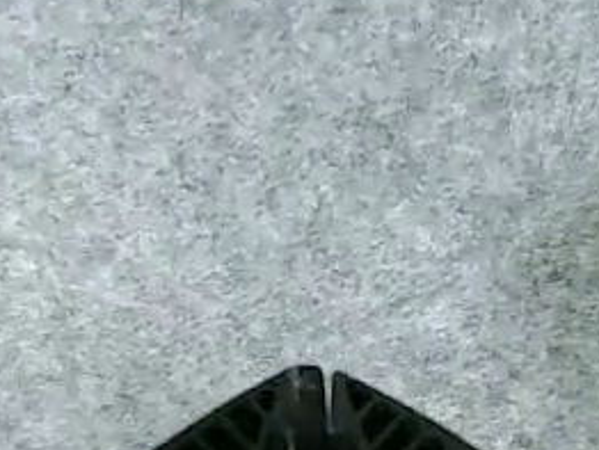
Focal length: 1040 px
the spot at pixel (437,58) z-depth:
0.180 meters
the spot at pixel (494,193)/the spot at pixel (408,437) farther from lens:
The spot at pixel (494,193)
3D distance between the spot at pixel (126,275) and the spot at pixel (382,154):
0.059 meters
the spot at pixel (382,154) distance from viewpoint:
0.188 meters
farther from camera (the spot at pixel (510,71) vs the spot at pixel (126,275)):
The spot at pixel (126,275)
camera-to-spot at pixel (257,85) distance:
0.191 meters
